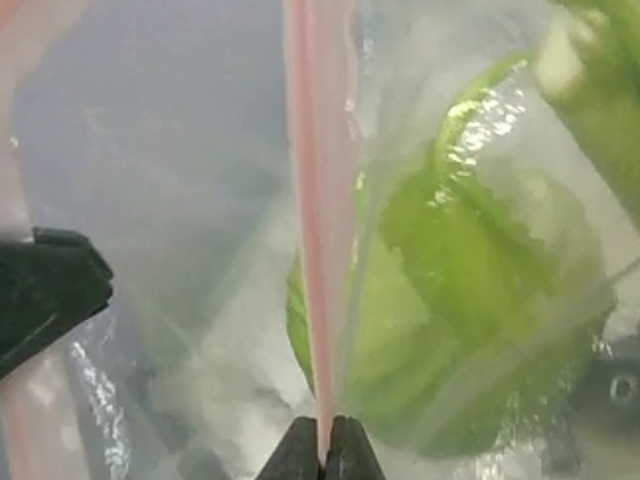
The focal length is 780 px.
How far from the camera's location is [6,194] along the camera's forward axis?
0.172 metres

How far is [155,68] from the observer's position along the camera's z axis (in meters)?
0.510

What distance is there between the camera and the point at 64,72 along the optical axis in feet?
1.604

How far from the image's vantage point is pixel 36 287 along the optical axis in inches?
6.47

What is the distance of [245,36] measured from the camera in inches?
20.93

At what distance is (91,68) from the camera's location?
1.624 feet
